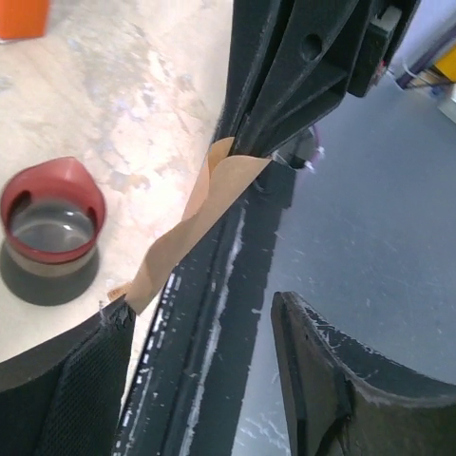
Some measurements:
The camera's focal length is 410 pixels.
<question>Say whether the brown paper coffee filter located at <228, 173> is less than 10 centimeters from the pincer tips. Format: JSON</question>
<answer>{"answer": true}</answer>
